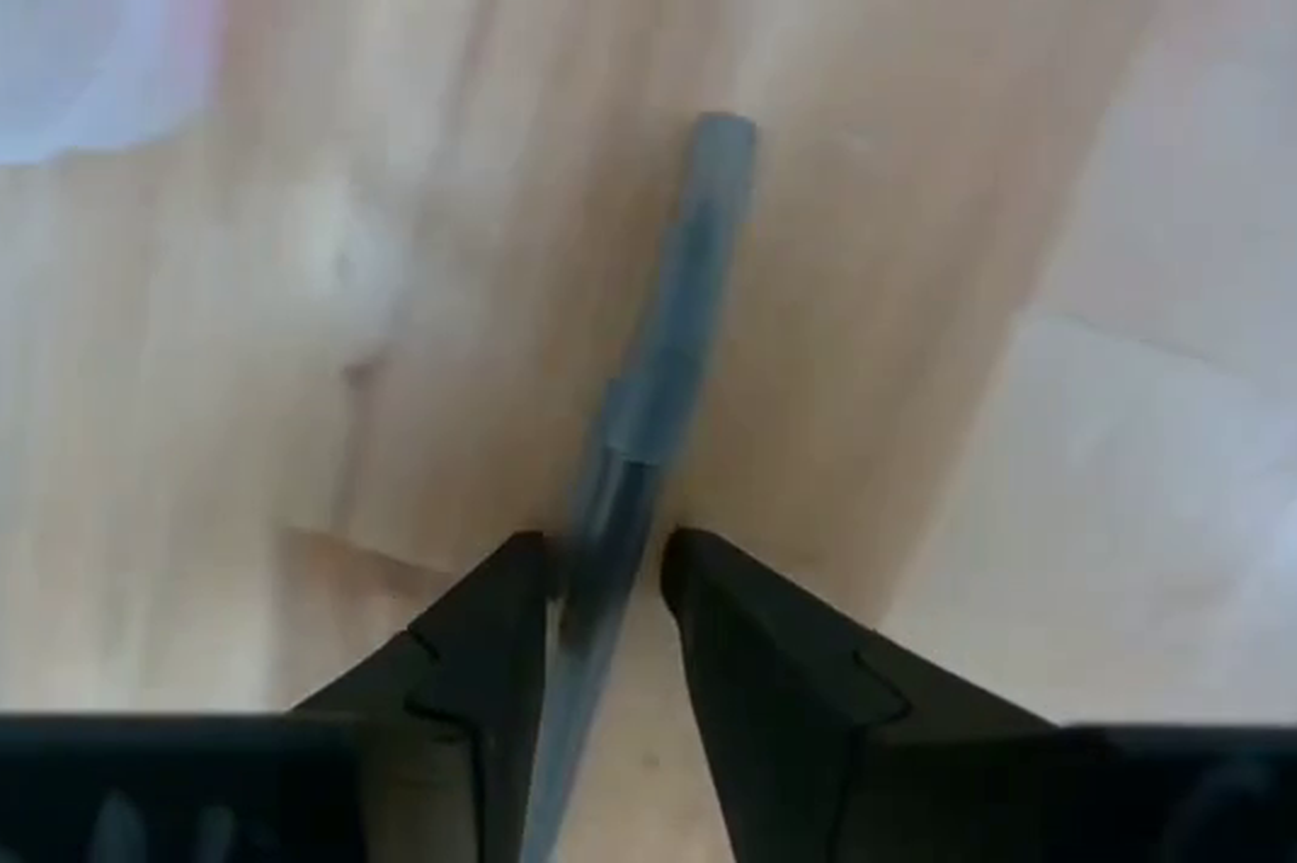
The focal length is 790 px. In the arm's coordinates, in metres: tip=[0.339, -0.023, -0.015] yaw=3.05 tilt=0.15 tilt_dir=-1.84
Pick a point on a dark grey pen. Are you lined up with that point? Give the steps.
Dark grey pen: pixel (663, 355)
Spot straight below the gripper: (621, 572)
Offset right in the picture ≈ 0.003 m
Offset up in the picture ≈ 0.031 m
Picture right, in the arm's axes = (cos(yaw), sin(yaw)) = (cos(3.05), sin(3.05)) = (-0.996, 0.091)
Picture up, in the arm's axes = (-sin(yaw), cos(yaw)) = (-0.091, -0.996)
Move = offset right × picture right + offset up × picture up = 0.003 × (-0.996, 0.091) + 0.031 × (-0.091, -0.996) = (-0.006, -0.031) m
Goal = tip + move = (0.339, -0.023) + (-0.006, -0.031) = (0.333, -0.054) m
Distance to move = √((-0.006)² + (-0.031)²) = 0.032 m
Lined up (within 0.02 m)? 0.032 ≥ 0.02, so no
